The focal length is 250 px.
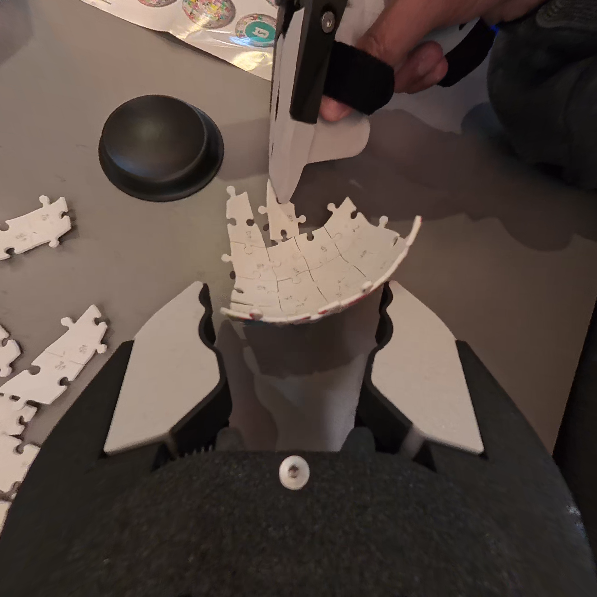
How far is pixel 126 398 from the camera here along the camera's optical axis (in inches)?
2.63

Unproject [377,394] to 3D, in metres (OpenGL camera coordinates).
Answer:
(0.022, -0.026, -0.068)

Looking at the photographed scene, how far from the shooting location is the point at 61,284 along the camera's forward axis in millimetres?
168

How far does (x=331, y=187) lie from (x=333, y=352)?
0.426 ft

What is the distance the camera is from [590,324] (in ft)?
0.650

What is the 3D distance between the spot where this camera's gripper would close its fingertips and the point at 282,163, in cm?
7.5

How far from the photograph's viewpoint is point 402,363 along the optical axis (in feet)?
0.254

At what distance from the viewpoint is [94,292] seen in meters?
0.169

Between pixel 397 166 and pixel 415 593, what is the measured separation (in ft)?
0.799

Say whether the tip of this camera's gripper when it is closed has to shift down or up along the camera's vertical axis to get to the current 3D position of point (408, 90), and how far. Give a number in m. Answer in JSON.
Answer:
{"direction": "up", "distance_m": 0.126}

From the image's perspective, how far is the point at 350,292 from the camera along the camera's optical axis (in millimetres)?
134

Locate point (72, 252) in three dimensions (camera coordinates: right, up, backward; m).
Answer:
(-0.156, 0.031, -0.173)

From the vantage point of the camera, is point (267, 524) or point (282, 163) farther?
point (282, 163)

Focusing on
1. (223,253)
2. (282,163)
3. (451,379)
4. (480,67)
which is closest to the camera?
(451,379)

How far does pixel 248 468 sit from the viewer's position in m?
0.049

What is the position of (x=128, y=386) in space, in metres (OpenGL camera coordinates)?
(-0.048, -0.024, -0.070)

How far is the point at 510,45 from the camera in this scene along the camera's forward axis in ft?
0.504

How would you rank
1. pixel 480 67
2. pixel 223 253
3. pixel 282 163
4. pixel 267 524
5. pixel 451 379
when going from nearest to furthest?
pixel 267 524
pixel 451 379
pixel 282 163
pixel 223 253
pixel 480 67

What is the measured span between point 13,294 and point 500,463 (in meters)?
0.258

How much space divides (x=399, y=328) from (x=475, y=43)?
17.5 centimetres

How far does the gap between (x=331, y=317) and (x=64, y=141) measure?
241 millimetres

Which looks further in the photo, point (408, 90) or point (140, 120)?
point (140, 120)

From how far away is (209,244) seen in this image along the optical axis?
183 millimetres

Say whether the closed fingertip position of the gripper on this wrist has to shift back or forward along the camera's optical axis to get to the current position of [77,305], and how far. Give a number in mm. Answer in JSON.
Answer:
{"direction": "forward", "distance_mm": 23}

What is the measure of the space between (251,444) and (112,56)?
32.3 cm

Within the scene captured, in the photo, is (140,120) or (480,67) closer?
(140,120)

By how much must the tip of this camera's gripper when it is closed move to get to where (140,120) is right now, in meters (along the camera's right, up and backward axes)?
(-0.114, 0.121, -0.040)
